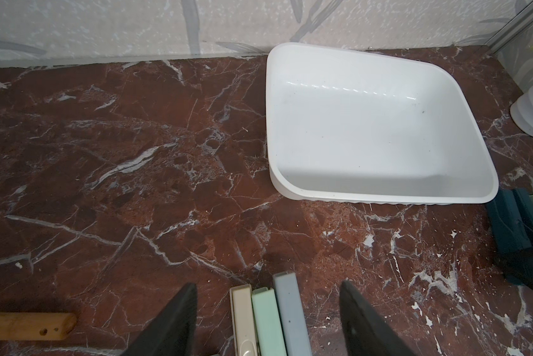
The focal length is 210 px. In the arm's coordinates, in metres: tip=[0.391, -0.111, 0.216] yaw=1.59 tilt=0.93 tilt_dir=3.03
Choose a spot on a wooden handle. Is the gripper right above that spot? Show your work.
Wooden handle: at (22, 329)
Spot straight below the gripper: (243, 285)
Error right in the image ≈ -0.216 m
Error up in the image ≈ -0.035 m
Image right, in the arm's axes = (cos(yaw), sin(yaw)) = (cos(1.59), sin(1.59)) = (-0.019, 1.000)
Image up, in the arm's axes = (-sin(yaw), cos(yaw)) = (-1.000, -0.019)
Move = error right · image right + error up · image up = -0.216 · (-0.019, 1.000) + (-0.035) · (-1.000, -0.019) = (0.039, -0.215) m
New position = tip + move = (0.391, -0.111) + (0.039, -0.215) = (0.430, -0.326) m
Distance to move = √(0.039² + (-0.215)²) = 0.219 m
Lined up (within 0.02 m)? 0.219 ≥ 0.02, so no
